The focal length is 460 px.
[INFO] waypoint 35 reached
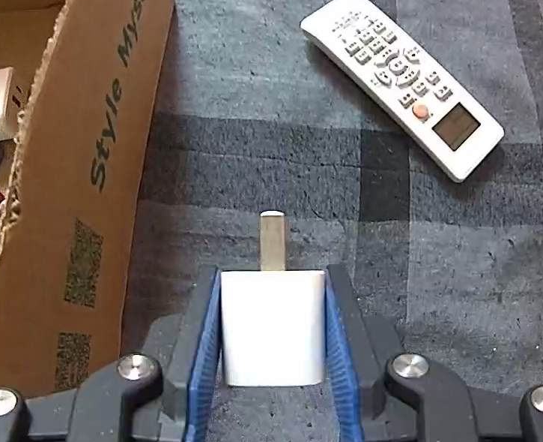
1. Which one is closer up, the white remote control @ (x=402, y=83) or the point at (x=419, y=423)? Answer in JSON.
{"answer": "point at (x=419, y=423)"}
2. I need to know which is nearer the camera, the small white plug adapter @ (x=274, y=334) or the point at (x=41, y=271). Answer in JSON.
{"answer": "small white plug adapter @ (x=274, y=334)"}
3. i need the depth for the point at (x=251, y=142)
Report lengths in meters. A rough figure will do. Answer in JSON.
{"answer_m": 0.25}
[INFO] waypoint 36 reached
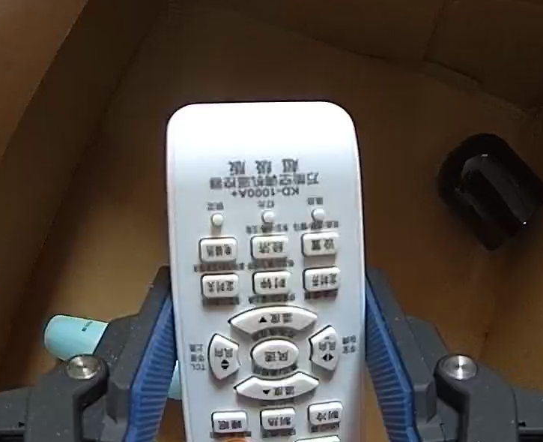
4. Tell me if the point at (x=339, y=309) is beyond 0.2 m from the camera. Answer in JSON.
{"answer": false}
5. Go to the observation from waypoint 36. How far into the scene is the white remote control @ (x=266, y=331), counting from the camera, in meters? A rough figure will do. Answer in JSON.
{"answer_m": 0.11}
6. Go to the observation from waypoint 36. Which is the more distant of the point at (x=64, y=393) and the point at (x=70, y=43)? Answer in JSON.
{"answer": "point at (x=70, y=43)"}
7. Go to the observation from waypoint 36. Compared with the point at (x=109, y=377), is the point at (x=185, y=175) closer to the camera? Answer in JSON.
{"answer": false}
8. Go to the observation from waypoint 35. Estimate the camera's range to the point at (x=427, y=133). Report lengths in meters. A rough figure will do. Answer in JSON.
{"answer_m": 0.24}
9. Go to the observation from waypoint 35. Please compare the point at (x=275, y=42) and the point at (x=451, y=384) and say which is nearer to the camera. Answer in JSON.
{"answer": "point at (x=451, y=384)"}
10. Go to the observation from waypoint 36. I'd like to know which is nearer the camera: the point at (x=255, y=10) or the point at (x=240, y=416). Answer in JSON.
{"answer": "point at (x=240, y=416)"}
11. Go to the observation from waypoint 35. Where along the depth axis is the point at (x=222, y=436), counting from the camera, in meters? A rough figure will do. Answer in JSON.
{"answer_m": 0.21}
